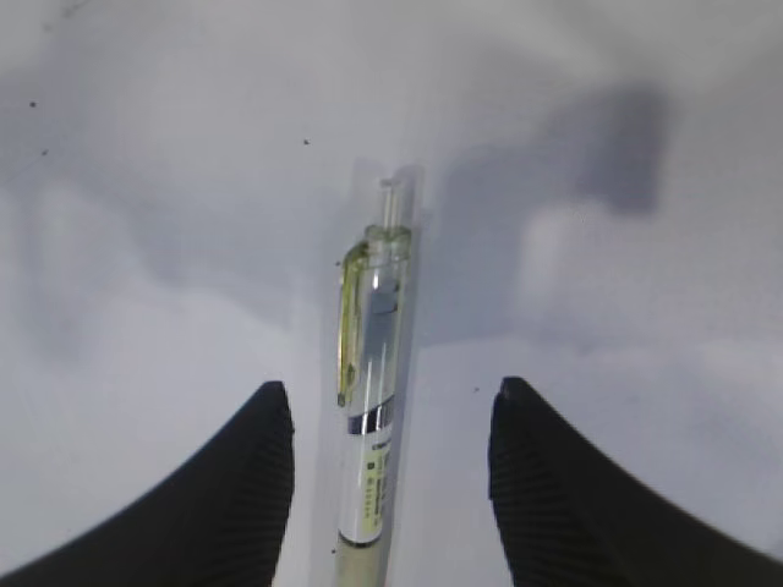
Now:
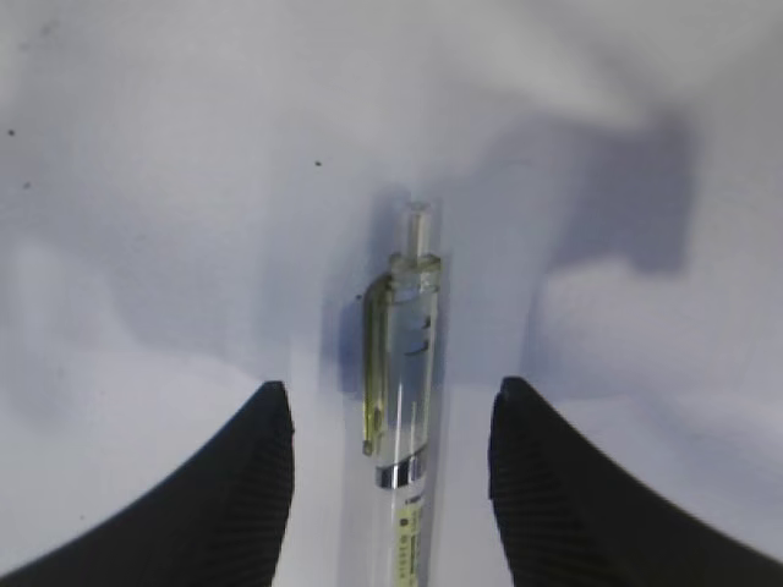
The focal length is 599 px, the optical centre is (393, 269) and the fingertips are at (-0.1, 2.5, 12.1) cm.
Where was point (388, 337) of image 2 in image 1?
[362, 298]
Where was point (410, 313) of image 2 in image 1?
[382, 278]
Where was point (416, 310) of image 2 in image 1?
[387, 275]
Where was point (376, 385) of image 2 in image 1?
[350, 343]
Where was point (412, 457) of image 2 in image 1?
[380, 407]
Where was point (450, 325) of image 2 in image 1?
[421, 286]
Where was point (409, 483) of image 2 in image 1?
[376, 430]
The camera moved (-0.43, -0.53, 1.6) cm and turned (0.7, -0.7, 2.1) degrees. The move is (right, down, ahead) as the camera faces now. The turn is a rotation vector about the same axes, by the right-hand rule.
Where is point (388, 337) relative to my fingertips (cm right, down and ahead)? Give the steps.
Match in image 1: (362, 298)
Lens distortion: small
Corrected for the turn = (362, 298) rotated by (-0.7, 0.7, -2.1) degrees = (371, 306)
Parallax in y = 306 - 337 = -31 px
Pixels from centre = 306 - 269 = 37 px
Depth = (focal length × move down - pixels from centre × move ahead) / parallax = (599 × (-0.53) - 37 × 1.6) / (-31) = (-317.47 - 59.2) / (-31) = -376.67 / (-31) = 12.2 cm
Right of the camera = (x - centre x) × depth / focal length = (388 - 393) × 12.2 / 599 = -0.1 cm
Down from the camera = (y - centre y) × depth / focal length = (337 - 269) × 12.2 / 599 = 1.4 cm
Offset = (right, down, depth) - fingertips = (-0.1, 1.4, 12.2) - (-0.1, 2.5, 12.1) = (0.0, -1.1, 0.1) cm
Would closing now pinch that exact spot? maybe
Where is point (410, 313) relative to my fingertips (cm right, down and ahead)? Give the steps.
Match in image 1: (382, 278)
Lens distortion: small
Corrected for the turn = (382, 278) rotated by (-0.7, 0.7, -2.1) degrees = (390, 286)
Parallax in y = 286 - 313 = -27 px
Pixels from centre = 286 - 269 = 17 px
Depth = (focal length × move down - pixels from centre × move ahead) / parallax = (599 × (-0.53) - 17 × 1.6) / (-27) = (-317.47 - 27.2) / (-27) = -344.67 / (-27) = 12.8 cm
Right of the camera = (x - centre x) × depth / focal length = (410 - 393) × 12.8 / 599 = 0.4 cm
Down from the camera = (y - centre y) × depth / focal length = (313 - 269) × 12.8 / 599 = 0.9 cm
Offset = (right, down, depth) - fingertips = (0.4, 0.9, 12.8) - (-0.1, 2.5, 12.1) = (0.5, -1.6, 0.7) cm
Would closing now pinch that exact spot? maybe
